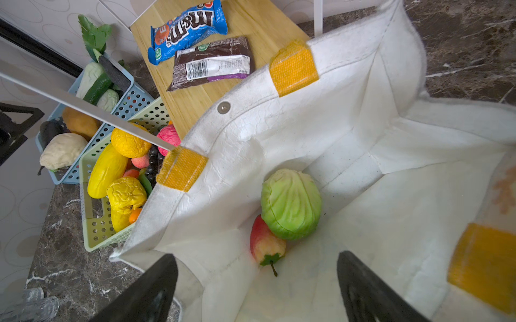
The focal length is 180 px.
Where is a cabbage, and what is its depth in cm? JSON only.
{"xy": [290, 204], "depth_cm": 24.0}
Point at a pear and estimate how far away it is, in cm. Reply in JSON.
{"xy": [265, 242], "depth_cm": 27.7}
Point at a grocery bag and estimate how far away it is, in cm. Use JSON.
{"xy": [251, 125], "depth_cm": 20.3}
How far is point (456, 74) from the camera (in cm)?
29.8
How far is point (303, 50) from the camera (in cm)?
15.2
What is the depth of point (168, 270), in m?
0.086
